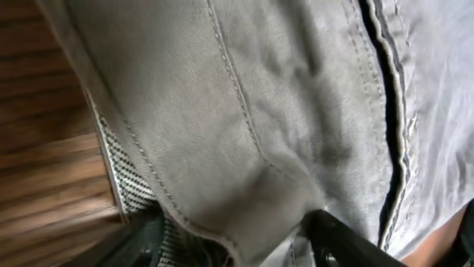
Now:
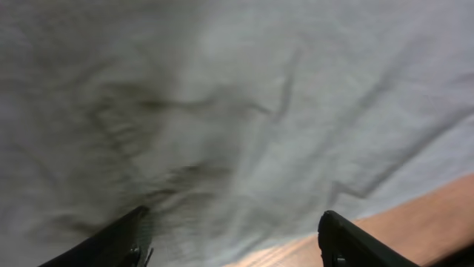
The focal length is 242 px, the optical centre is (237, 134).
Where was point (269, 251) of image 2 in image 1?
out of view
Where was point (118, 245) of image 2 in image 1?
on the gripper
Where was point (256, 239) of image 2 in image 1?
out of view
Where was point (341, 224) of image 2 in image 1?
on the gripper
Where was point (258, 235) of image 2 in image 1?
out of view
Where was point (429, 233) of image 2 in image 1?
out of view
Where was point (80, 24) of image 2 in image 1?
out of view
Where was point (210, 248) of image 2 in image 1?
out of view
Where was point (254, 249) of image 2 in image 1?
out of view
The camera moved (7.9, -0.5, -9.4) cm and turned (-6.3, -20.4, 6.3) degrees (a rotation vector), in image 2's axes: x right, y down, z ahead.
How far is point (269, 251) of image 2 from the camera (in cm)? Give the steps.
Same point in image 1: out of view, so can't triangulate
Estimated depth ≈ 27.1 cm
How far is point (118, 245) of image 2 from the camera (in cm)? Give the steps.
Same point in image 1: it moves with the camera, so can't triangulate
Estimated depth ≈ 6.9 cm
